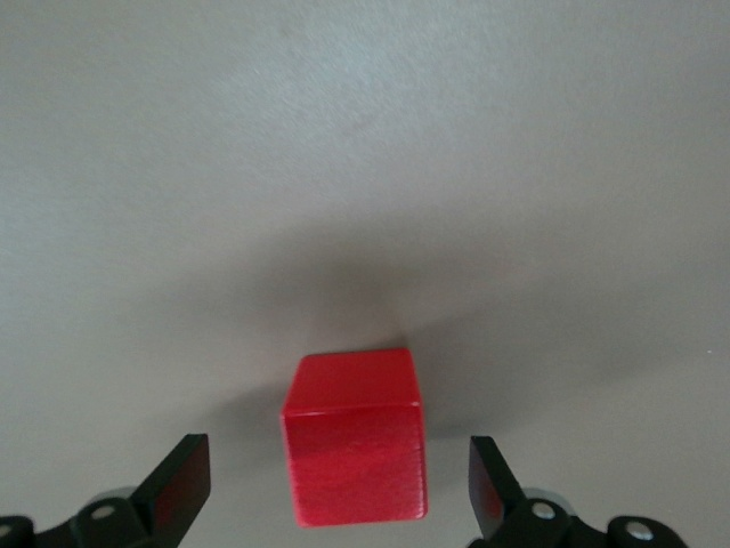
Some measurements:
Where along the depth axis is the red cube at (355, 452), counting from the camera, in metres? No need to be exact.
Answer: ~0.14 m
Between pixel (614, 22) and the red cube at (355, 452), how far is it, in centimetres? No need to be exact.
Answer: ~17 cm
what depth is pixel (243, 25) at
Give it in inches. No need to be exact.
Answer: ~6 in
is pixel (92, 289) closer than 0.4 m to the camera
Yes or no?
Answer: yes
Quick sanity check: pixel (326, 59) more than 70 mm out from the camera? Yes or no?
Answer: yes
